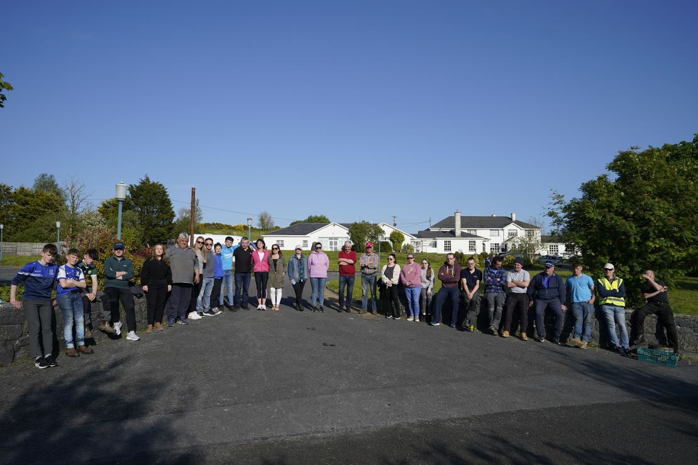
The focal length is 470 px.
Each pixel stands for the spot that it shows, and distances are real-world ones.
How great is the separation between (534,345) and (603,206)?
17.3ft

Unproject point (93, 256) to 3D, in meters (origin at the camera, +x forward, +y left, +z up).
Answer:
(8.27, 4.53, -0.42)

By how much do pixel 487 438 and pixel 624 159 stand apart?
1351 centimetres

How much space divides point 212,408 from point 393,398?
218 cm

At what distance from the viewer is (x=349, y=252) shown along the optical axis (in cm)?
1327

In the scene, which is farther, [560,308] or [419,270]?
[419,270]

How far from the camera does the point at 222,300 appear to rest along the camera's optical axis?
1345 cm

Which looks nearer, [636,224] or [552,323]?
[552,323]

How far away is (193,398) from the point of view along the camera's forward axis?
224 inches

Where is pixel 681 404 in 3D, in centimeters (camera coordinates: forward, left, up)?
(594, -424, -219)

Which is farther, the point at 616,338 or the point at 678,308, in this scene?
the point at 678,308

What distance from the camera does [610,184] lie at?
1334cm

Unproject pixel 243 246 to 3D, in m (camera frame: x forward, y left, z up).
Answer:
(12.66, 2.88, -0.38)

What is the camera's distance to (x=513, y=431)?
4859 mm

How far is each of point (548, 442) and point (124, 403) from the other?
468 centimetres

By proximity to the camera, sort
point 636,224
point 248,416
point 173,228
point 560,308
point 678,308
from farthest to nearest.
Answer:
point 173,228, point 678,308, point 636,224, point 560,308, point 248,416

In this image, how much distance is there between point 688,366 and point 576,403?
12.6 ft

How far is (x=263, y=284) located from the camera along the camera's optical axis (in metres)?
13.0

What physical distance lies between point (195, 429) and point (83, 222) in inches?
1518

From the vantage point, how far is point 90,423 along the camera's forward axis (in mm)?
4863

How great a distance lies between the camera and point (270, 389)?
609cm

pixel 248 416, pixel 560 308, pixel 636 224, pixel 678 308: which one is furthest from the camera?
pixel 678 308

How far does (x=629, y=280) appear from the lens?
12570 mm
